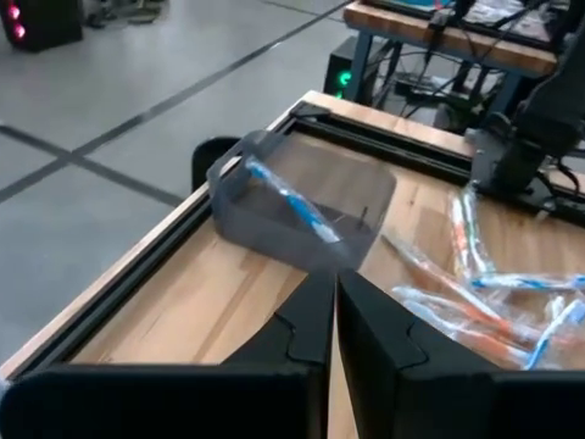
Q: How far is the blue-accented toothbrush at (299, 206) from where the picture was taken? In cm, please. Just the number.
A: 48.7
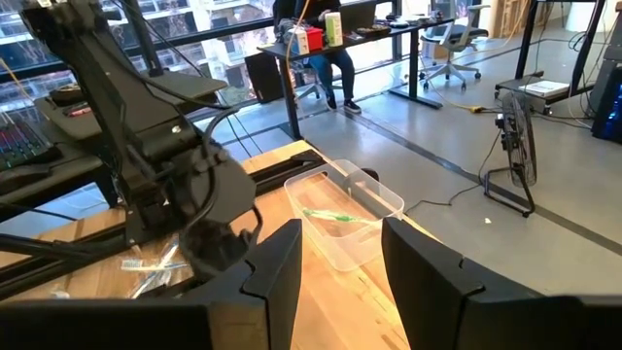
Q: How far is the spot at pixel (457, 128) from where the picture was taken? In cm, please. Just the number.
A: 267.5
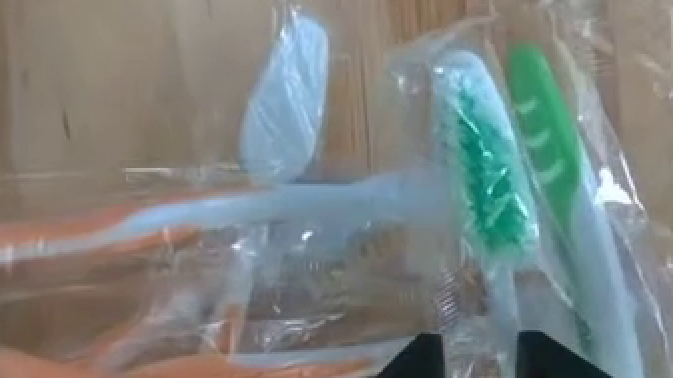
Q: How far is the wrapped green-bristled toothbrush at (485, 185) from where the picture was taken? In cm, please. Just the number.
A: 12.5
